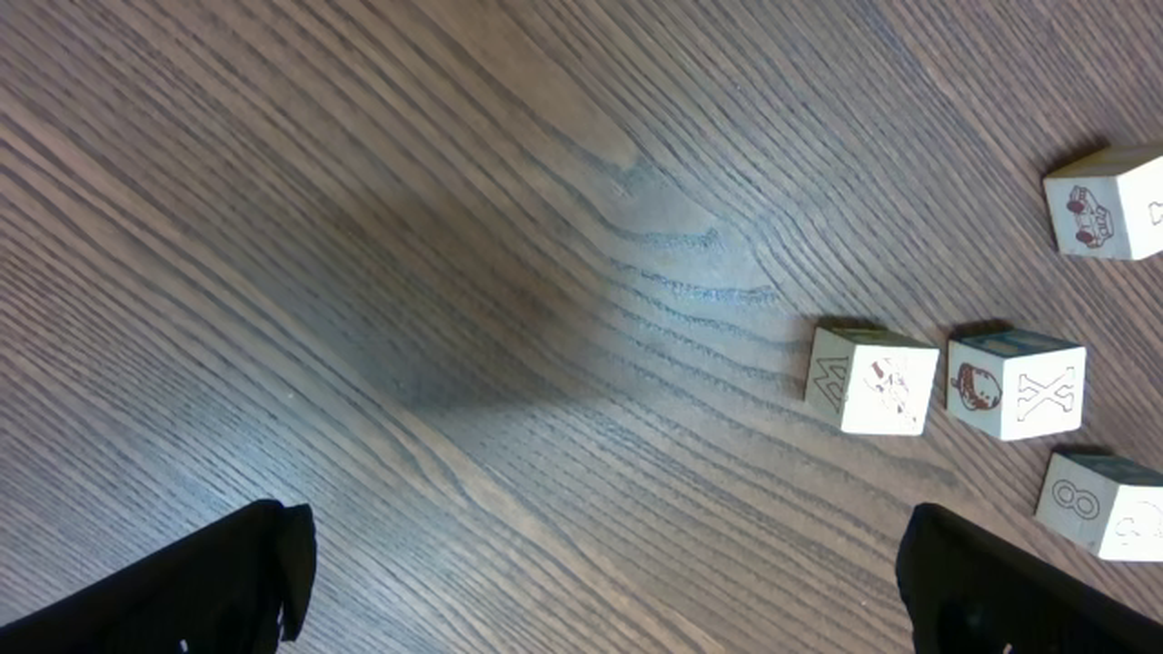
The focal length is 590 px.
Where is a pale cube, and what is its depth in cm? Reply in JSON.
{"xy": [1103, 191], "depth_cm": 19.4}
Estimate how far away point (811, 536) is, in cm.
24.3
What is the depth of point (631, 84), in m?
0.20
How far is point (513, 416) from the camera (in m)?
0.22
